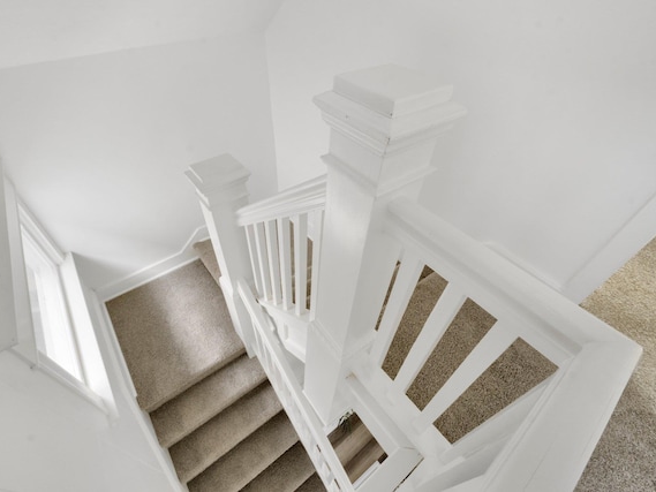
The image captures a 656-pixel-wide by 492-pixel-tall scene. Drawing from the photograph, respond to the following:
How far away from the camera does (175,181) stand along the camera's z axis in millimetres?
2248

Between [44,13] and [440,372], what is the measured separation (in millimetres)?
2136

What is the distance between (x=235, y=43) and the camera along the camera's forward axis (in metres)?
2.04

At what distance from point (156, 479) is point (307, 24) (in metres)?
2.50

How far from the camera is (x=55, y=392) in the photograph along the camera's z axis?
95 cm

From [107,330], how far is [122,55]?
173 centimetres

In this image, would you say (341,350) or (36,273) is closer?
(341,350)

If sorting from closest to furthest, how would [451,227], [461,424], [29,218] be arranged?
[451,227], [461,424], [29,218]

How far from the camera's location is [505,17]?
1.09m

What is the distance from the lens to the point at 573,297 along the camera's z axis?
135 centimetres

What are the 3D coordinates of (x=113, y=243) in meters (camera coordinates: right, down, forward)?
(-1.54, -0.02, 2.19)

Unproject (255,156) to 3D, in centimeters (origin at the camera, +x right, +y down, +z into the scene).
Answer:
(-60, -74, 258)

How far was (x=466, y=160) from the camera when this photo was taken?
1.42 m

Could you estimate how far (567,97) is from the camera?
106 centimetres

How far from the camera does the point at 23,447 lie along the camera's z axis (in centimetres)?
65

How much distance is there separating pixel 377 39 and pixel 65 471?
1899 millimetres

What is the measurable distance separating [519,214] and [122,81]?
85.0 inches

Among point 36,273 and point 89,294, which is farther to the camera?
point 89,294

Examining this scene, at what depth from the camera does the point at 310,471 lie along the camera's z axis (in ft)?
7.95

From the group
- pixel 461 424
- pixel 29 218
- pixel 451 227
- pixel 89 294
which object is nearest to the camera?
pixel 451 227

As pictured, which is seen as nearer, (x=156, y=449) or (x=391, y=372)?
(x=391, y=372)

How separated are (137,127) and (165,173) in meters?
0.35

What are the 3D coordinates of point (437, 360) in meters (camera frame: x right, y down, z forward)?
(0.45, 0.48, 1.33)
